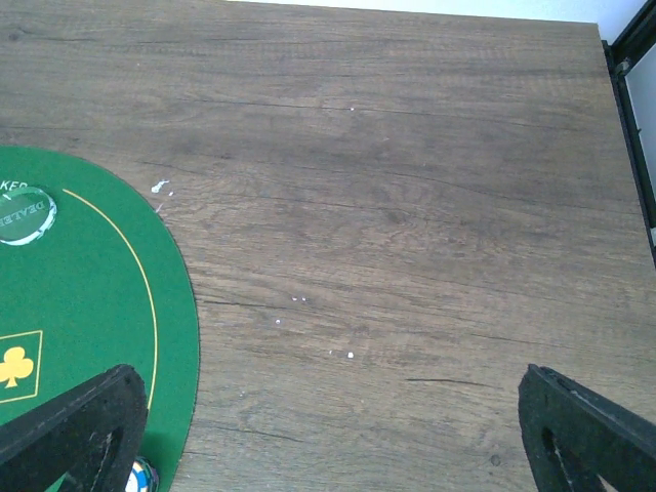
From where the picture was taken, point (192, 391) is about 333 mm away.
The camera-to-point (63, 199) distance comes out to 403 mm.
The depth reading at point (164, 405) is 328 mm.
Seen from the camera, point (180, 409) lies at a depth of 327 mm.
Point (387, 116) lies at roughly 447 mm from the camera.
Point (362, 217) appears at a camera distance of 398 mm.
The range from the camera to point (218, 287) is 370 mm.
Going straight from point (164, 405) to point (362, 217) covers 243 mm.
